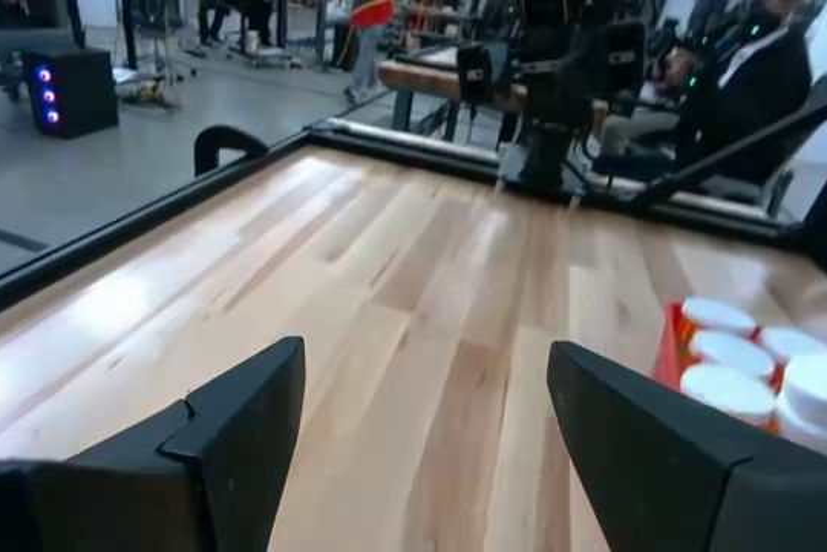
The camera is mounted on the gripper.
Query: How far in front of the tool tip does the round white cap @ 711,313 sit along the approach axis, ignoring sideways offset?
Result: about 0.221 metres
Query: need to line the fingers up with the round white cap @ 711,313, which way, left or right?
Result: right
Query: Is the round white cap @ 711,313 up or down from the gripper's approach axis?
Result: down
